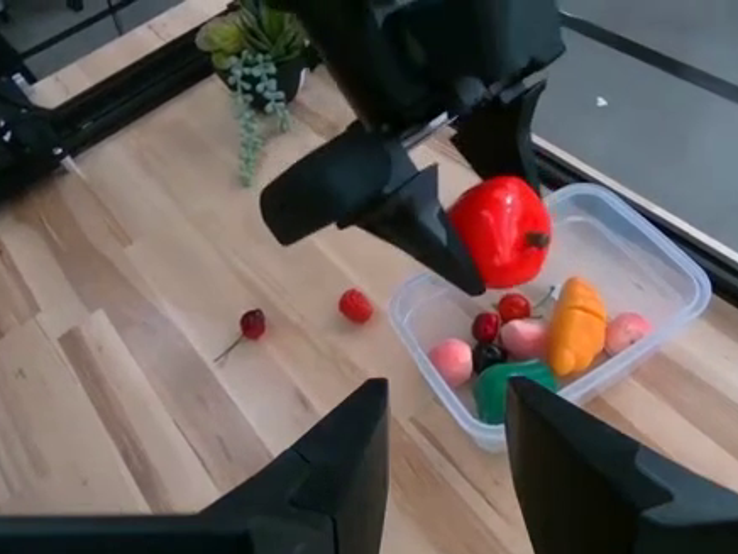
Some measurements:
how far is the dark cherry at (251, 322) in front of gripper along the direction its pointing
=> Approximately 0.311 m
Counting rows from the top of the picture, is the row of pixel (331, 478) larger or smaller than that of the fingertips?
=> Larger
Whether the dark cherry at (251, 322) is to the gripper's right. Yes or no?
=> No
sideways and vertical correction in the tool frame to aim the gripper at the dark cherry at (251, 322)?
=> 0.132 m to the left / 0.111 m down
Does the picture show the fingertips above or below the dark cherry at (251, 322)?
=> Below
